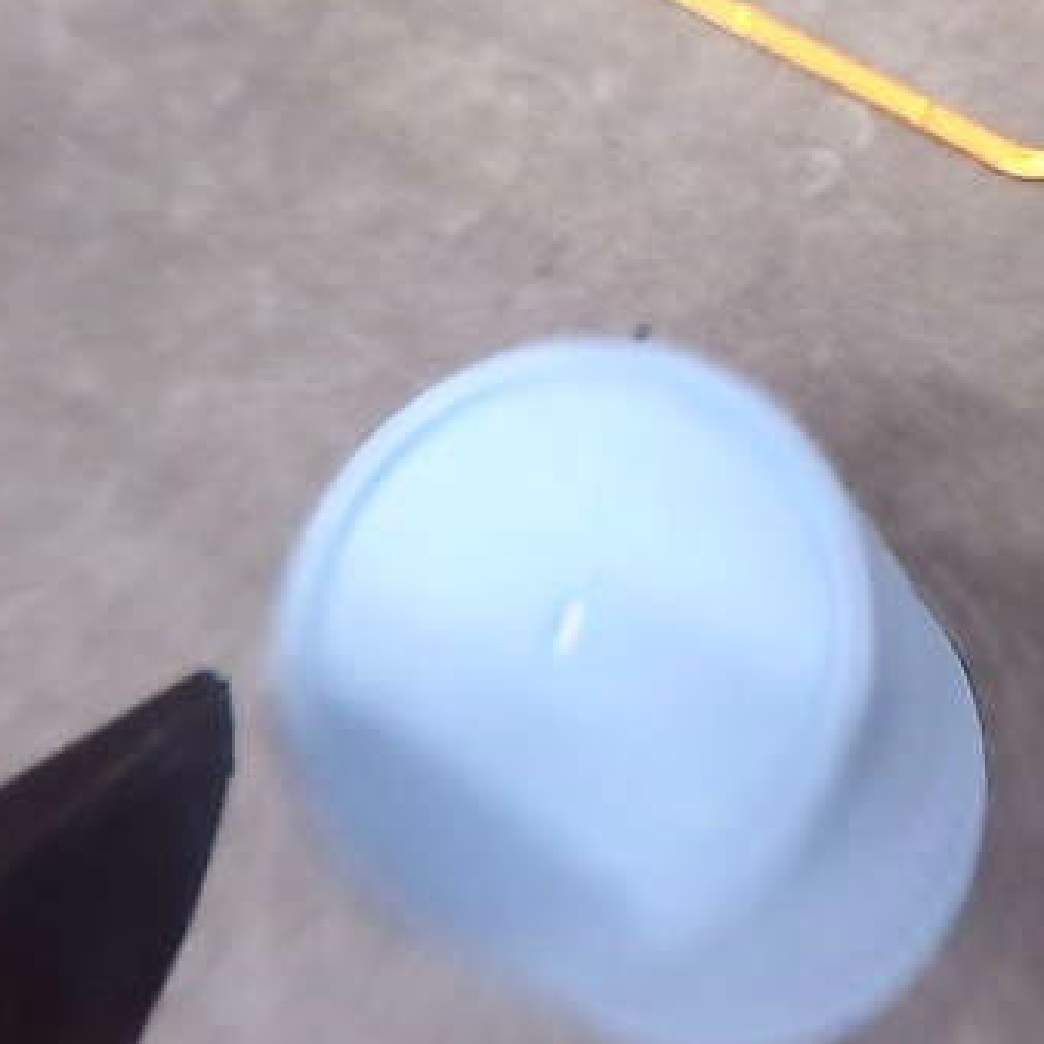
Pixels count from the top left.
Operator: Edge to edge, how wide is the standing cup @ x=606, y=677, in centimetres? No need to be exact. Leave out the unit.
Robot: 5
